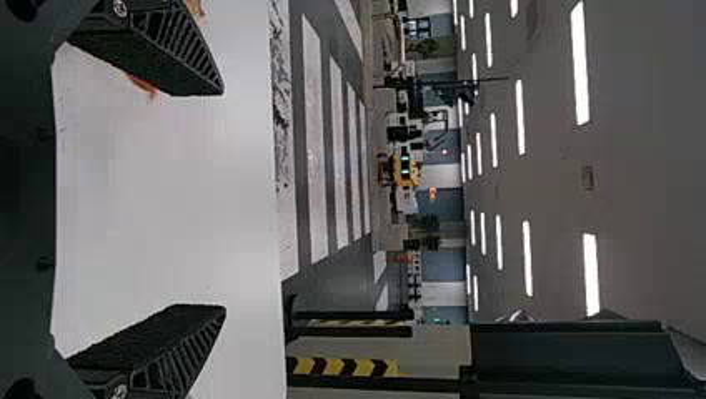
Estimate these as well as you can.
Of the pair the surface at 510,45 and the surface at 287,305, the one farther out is the surface at 510,45.
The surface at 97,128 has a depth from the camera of 0.29 m.
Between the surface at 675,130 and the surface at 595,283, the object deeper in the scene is the surface at 595,283.
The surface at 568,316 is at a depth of 4.37 m.
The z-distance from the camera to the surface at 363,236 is 5.77 m.
